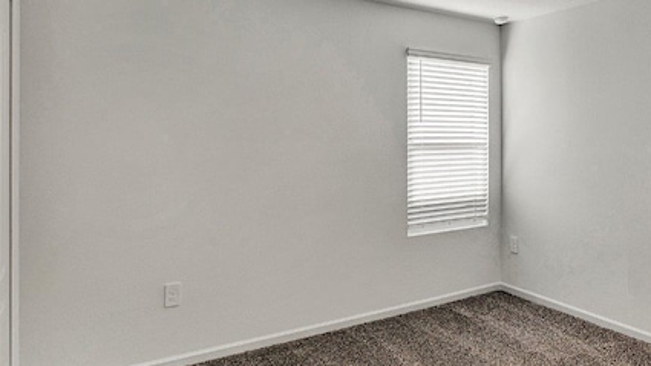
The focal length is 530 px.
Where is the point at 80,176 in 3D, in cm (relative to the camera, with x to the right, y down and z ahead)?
(-120, -3, 279)

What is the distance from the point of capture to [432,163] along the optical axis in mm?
3867

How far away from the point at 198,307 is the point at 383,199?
1371 mm

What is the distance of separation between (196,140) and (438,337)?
1.91 m

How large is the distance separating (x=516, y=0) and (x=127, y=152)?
2.55 m

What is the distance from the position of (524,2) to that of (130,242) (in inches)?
111

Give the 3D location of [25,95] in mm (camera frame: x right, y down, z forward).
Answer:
(-1398, -412, 2674)

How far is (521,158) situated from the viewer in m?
3.99

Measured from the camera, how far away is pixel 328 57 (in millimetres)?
3373

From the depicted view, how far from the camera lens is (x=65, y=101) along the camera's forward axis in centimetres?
275

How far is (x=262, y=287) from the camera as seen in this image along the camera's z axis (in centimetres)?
327

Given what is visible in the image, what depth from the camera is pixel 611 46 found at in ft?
10.6

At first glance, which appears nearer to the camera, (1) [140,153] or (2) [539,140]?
(1) [140,153]

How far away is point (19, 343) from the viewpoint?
2.73 meters

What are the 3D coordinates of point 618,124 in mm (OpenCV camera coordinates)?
(1890, -376, 3216)

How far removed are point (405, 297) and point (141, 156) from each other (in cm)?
202

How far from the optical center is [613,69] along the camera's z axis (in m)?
3.22

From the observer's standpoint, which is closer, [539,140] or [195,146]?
[195,146]

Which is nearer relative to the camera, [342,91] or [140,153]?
[140,153]

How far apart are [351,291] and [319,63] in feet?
4.97

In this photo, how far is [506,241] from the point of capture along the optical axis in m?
4.18
